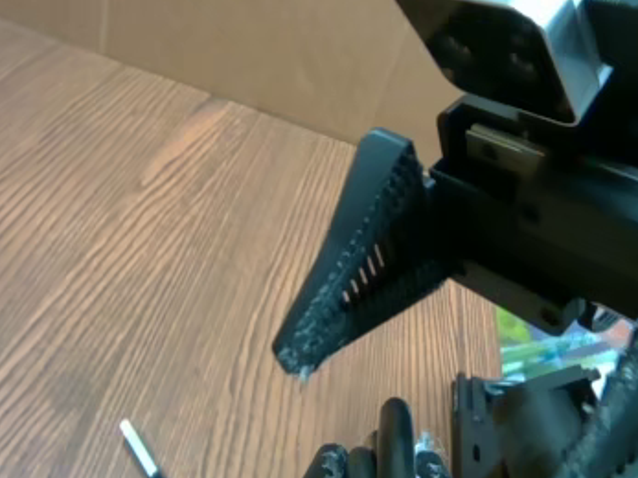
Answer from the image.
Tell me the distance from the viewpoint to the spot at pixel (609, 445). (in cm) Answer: About 12.0 centimetres.
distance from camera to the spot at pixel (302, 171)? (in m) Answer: 0.793 metres or so.
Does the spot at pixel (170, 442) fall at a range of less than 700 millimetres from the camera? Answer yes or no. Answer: yes
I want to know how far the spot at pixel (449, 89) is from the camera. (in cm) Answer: 81.1 centimetres from the camera.
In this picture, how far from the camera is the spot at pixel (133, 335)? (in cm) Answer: Roughly 52.0 centimetres from the viewpoint.
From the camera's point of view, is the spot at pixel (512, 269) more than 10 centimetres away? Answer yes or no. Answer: yes
